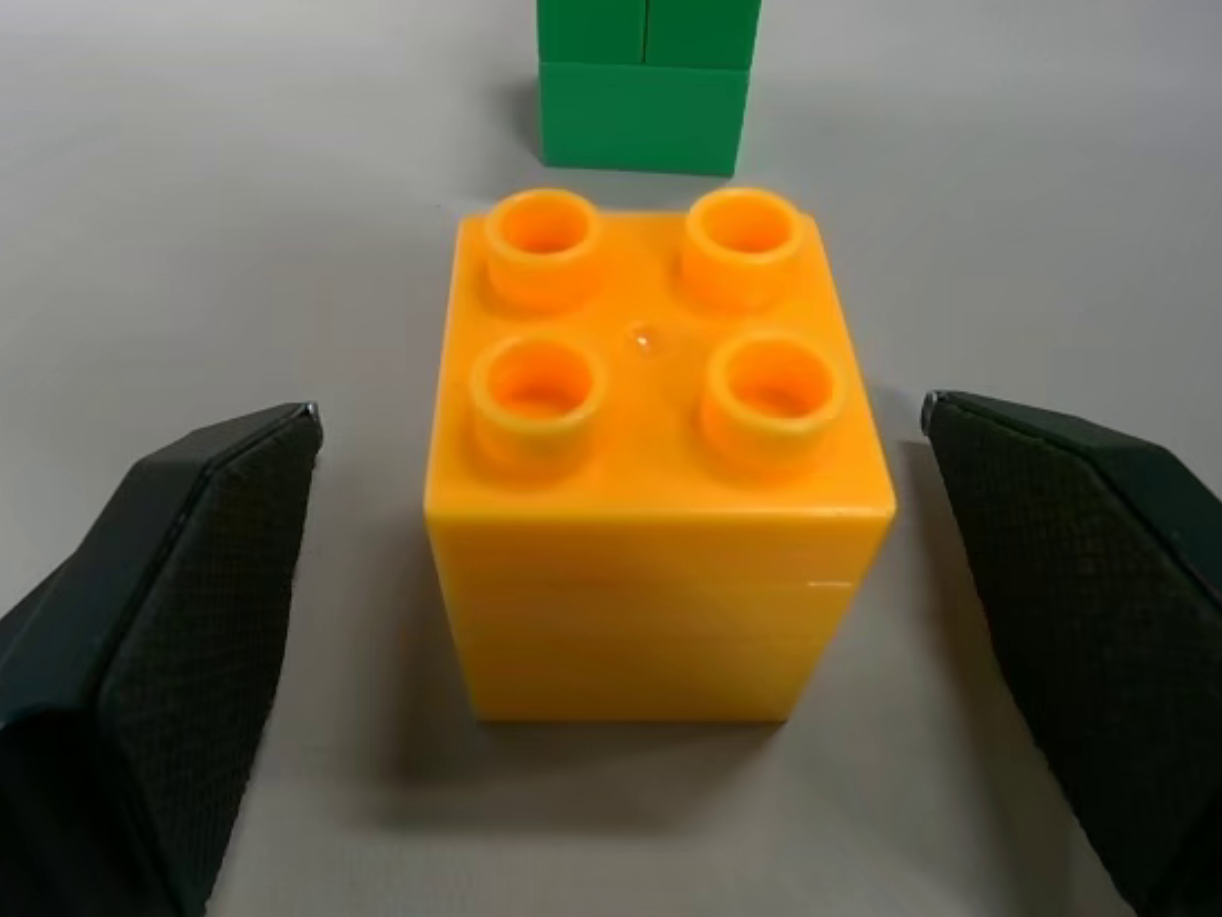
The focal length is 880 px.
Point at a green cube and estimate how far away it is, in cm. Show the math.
Pixel: (633, 116)
Edge pixels: (542, 113), (742, 123)
Span in the image = sqrt((742 - 542)^2 + (123 - 113)^2) = 200 px
Physical span: about 3.0 cm
Depth = focal length * physical span / span in the image = 880 * 3.0 / 200 = 13.2 cm
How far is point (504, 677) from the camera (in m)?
0.075
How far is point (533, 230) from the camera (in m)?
0.080
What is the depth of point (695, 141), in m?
0.136
